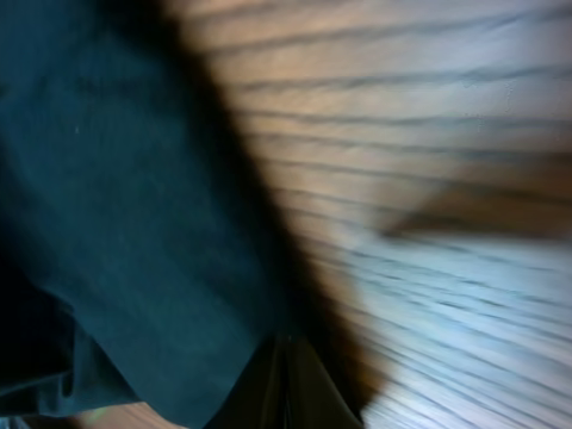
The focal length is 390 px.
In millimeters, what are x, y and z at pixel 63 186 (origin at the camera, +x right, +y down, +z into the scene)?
(-87, -11, 150)

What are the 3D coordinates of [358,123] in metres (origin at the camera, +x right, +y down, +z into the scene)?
(0.018, -0.023, 0.097)

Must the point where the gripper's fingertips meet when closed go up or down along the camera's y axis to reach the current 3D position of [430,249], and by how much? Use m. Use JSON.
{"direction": "up", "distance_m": 0.025}

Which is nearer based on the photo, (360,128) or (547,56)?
(547,56)

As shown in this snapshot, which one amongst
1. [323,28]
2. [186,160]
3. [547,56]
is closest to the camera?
[547,56]

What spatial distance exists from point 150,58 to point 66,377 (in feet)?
0.61

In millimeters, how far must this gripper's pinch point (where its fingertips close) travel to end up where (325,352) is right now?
50

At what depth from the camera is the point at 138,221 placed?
0.14 m

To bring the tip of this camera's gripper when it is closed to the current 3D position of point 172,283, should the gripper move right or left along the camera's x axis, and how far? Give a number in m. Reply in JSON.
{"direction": "left", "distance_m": 0.042}

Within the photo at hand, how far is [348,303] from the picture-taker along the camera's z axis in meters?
0.12

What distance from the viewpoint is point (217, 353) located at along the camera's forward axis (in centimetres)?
15.1

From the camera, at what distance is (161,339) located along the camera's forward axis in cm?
16.7

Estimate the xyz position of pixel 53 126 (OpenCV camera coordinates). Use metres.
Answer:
(-0.084, -0.032, 0.138)

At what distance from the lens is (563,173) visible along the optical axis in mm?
77

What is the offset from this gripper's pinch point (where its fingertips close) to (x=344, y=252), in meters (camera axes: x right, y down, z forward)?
(0.018, -0.023, 0.022)

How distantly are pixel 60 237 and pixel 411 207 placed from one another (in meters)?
0.15

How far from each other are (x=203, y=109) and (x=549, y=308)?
107 millimetres

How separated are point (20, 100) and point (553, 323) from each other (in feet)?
0.59

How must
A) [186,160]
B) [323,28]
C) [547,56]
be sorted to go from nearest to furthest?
[547,56], [323,28], [186,160]

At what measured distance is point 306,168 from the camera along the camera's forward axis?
0.11 metres

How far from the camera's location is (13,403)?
0.686 ft

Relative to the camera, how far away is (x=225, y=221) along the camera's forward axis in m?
0.12

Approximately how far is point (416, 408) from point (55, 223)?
159 millimetres

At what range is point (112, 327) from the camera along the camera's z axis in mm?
184

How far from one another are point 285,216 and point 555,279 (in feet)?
0.24

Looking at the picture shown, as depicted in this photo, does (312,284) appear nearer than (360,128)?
No

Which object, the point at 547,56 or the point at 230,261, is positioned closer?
the point at 547,56
